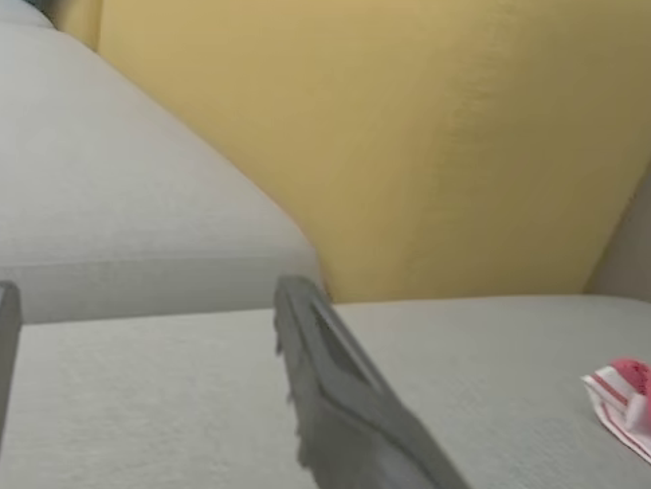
**Question:** How far is the yellow backrest located at (397, 79) from where the picture was taken? Tell me briefly.
**Answer:** Depth: 69.2 cm.

**Question:** hey which is further back, point (568, 231) or point (599, 485)
Tell me briefly.
**Answer:** Point (568, 231), I'd say.

**Question:** Estimate the camera's range to point (298, 92). Tell me briefly.
**Answer:** Depth: 81.7 cm.

**Question:** Do you think point (70, 14) or point (283, 124) is closer to the camera? Answer in a sentence.
**Answer:** It looks like point (283, 124) is nearer.

**Question:** Straight-line distance, point (298, 92) to the yellow backrest located at (397, 79)? Tell me briefly.
**Answer:** Somewhere around 16.3 cm.

**Question:** What's the range from the camera to point (273, 409)? Tell me briefly.
**Answer:** Close to 36.9 cm.

